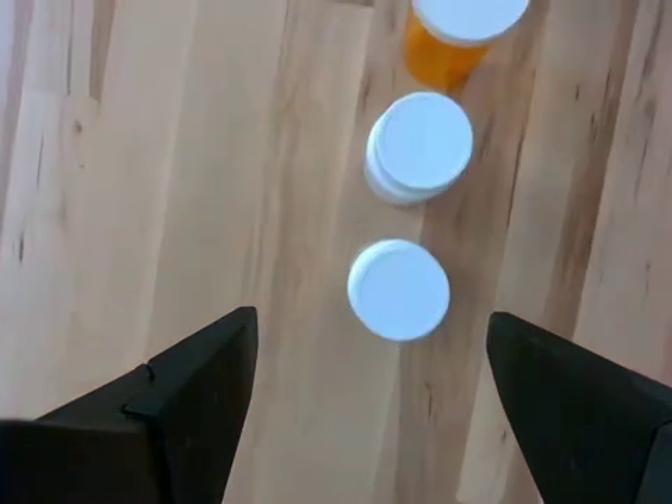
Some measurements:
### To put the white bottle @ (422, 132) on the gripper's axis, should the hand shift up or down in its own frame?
up

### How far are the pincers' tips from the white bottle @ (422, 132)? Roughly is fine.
9 cm

